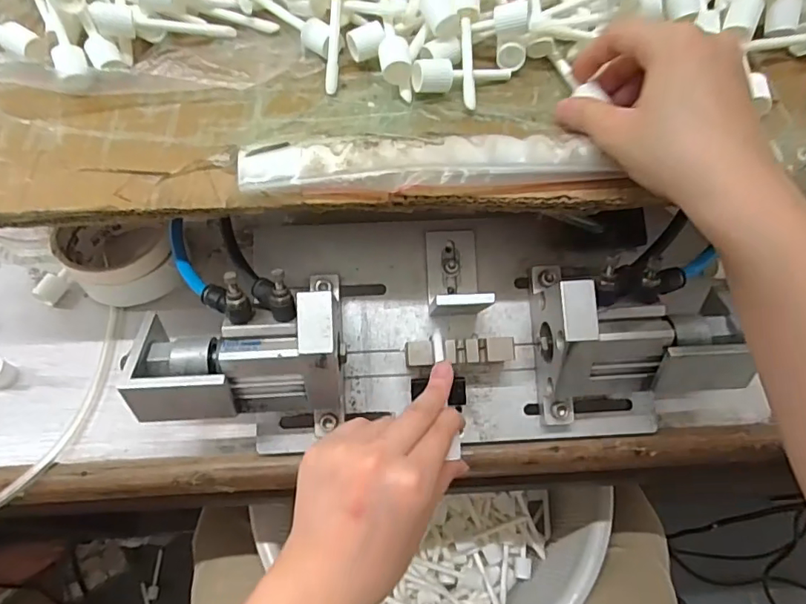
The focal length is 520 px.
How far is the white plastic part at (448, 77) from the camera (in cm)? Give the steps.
Edge pixels: (411, 76), (511, 75)
Physical size ≈ 6.2 cm
Size in pixels = √((511 - 411)² + (76 - 75)²) = 100 px
Depth = focal length × physical size / size in pixels = 520 × 6.2 / 100 = 32.2 cm
